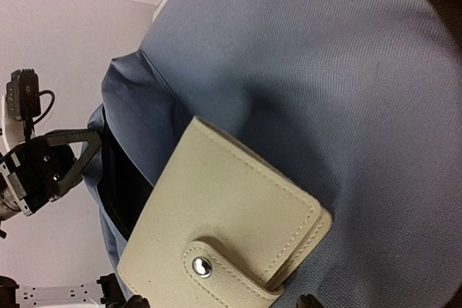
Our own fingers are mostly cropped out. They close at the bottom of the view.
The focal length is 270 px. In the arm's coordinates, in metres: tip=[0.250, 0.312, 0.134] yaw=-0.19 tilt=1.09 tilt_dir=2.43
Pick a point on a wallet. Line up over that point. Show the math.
Wallet: pixel (218, 254)
Going straight down, the gripper lands at: (261, 298)
Offset right in the picture ≈ -0.016 m
Offset up in the picture ≈ 0.016 m
Picture right, in the arm's axes = (cos(yaw), sin(yaw)) = (cos(-0.19), sin(-0.19)) = (0.982, -0.189)
Picture up, in the arm's axes = (-sin(yaw), cos(yaw)) = (0.189, 0.982)
Move = offset right * picture right + offset up * picture up = -0.016 * (0.982, -0.189) + 0.016 * (0.189, 0.982) = (-0.013, 0.019) m
Target = tip + move = (0.250, 0.312) + (-0.013, 0.019) = (0.237, 0.331) m
Length of the move = sqrt((-0.013)^2 + 0.019^2) = 0.023 m
Lined up before the move (within 0.02 m)? 0.023 >= 0.02, so no
